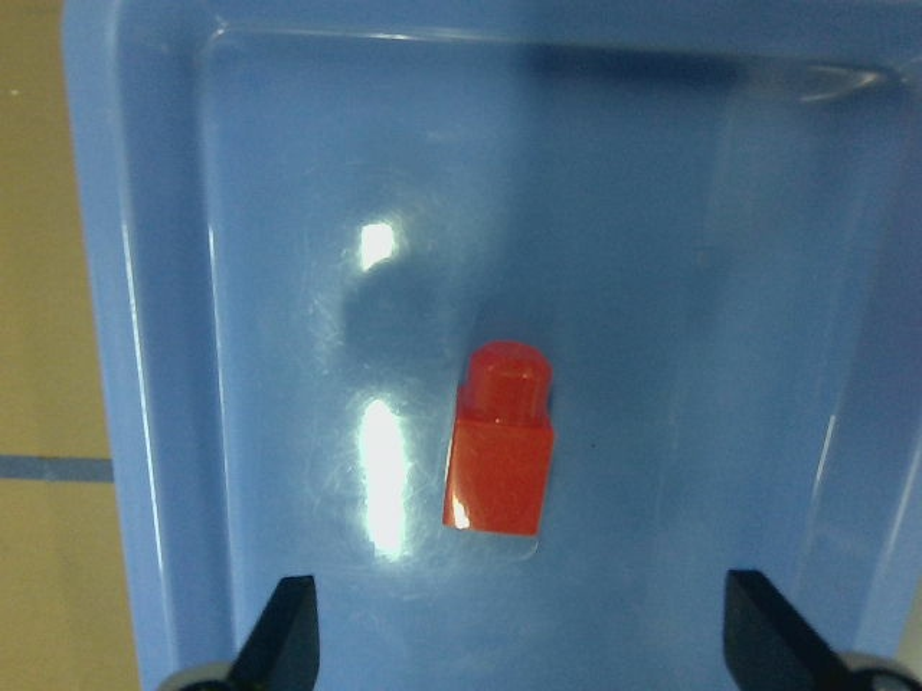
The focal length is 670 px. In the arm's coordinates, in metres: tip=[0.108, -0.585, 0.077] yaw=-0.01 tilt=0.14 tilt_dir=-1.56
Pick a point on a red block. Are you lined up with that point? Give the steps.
Red block: at (499, 454)
Spot straight below the gripper: (505, 492)
Gap right in the picture ≈ -0.002 m
Gap up in the picture ≈ 0.013 m
Picture right, in the arm's axes = (cos(yaw), sin(yaw)) = (cos(-0.01), sin(-0.01)) = (1.000, -0.010)
Picture up, in the arm's axes = (-sin(yaw), cos(yaw)) = (0.010, 1.000)
Move = gap right × picture right + gap up × picture up = -0.002 × (1.000, -0.010) + 0.013 × (0.010, 1.000) = (-0.002, 0.013) m
Target = tip + move = (0.108, -0.585) + (-0.002, 0.013) = (0.106, -0.572) m
Distance to move = √((-0.002)² + 0.013²) = 0.013 m
Lined up (within 0.02 m)? 0.013 < 0.02, so yes
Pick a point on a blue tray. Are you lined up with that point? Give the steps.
Blue tray: at (131, 359)
Spot straight below the gripper: (505, 492)
Gap right in the picture ≈ -0.111 m
Gap up in the picture ≈ 0.044 m
Picture right, in the arm's axes = (cos(yaw), sin(yaw)) = (cos(-0.01), sin(-0.01)) = (1.000, -0.010)
Picture up, in the arm's axes = (-sin(yaw), cos(yaw)) = (0.010, 1.000)
Move = gap right × picture right + gap up × picture up = -0.111 × (1.000, -0.010) + 0.044 × (0.010, 1.000) = (-0.111, 0.045) m
Target = tip + move = (0.108, -0.585) + (-0.111, 0.045) = (-0.003, -0.540) m
Distance to move = √((-0.111)² + 0.045²) = 0.120 m
Lined up (within 0.02 m)? 0.120 ≥ 0.02, so no
